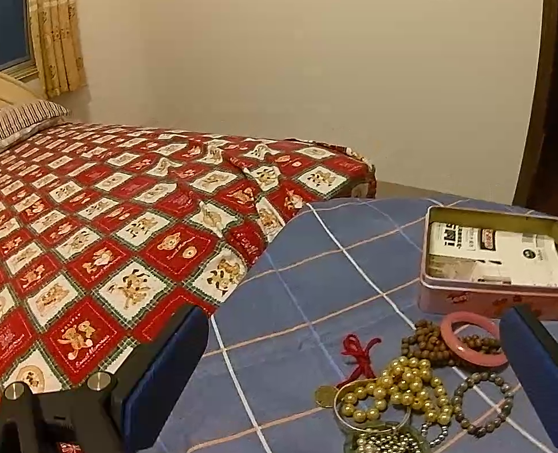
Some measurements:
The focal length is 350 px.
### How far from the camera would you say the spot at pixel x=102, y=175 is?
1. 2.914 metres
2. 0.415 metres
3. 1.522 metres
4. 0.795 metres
4

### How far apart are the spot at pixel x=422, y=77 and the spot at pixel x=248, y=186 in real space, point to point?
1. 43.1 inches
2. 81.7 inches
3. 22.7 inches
1

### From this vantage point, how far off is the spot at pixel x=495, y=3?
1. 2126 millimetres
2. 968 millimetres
2

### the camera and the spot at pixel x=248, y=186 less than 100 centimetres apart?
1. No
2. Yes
2

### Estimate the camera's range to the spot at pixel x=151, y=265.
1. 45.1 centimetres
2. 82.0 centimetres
1

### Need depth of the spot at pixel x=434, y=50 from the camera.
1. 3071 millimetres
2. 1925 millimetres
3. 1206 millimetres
3

